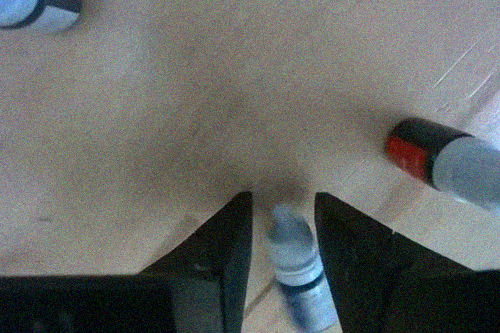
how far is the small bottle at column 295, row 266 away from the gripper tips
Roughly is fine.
2 centimeters
